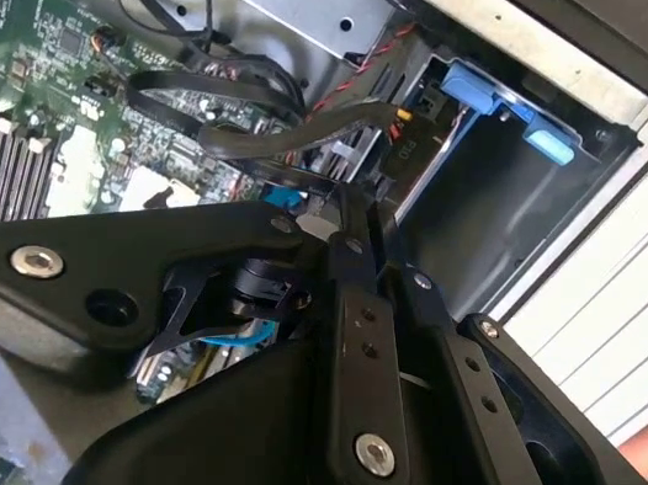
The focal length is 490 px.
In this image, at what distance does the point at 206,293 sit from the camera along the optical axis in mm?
106

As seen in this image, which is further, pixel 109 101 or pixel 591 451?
pixel 109 101

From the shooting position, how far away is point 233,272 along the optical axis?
10.7 cm

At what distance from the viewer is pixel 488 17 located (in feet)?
0.423

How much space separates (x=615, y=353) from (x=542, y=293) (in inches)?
3.42

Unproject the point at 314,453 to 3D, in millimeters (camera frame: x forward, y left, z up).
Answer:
(68, 1, -29)

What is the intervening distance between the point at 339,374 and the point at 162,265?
3.5cm

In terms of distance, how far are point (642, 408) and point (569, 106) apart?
1.209 feet

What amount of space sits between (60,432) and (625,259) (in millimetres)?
365

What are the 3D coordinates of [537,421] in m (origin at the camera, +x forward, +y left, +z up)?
(0.099, -0.044, -0.037)

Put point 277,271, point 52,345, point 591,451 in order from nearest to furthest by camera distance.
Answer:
point 52,345
point 591,451
point 277,271

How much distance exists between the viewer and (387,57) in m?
0.200

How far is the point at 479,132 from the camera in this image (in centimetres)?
27.6

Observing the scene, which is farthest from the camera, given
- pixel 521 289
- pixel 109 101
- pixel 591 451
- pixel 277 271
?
pixel 109 101

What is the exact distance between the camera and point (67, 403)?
0.067 m

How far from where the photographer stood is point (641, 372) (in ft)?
1.258

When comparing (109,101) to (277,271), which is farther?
(109,101)

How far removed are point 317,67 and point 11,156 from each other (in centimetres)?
21.3

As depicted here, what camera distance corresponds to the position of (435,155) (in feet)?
0.556

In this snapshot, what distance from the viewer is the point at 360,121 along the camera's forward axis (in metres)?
0.156

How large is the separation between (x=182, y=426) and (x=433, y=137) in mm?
129

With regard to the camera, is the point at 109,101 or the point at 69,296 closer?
the point at 69,296

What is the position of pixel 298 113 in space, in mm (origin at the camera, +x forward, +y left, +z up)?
(290, 15, 77)
